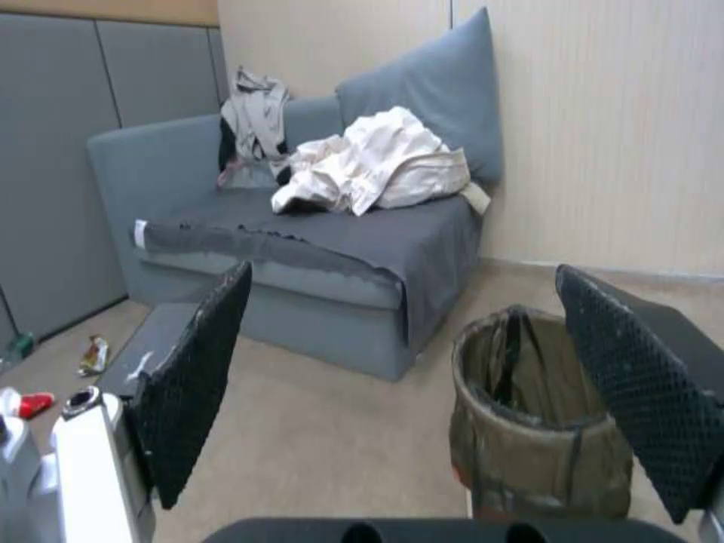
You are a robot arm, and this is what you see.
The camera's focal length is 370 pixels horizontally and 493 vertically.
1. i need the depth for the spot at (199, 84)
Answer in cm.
191.0 centimeters
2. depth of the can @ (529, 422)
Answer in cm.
44.5 centimeters
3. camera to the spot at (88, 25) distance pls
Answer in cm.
149.9 centimeters
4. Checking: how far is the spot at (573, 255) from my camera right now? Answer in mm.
1374 millimeters
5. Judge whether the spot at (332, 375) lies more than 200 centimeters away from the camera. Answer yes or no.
no
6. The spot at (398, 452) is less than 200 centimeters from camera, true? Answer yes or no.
yes
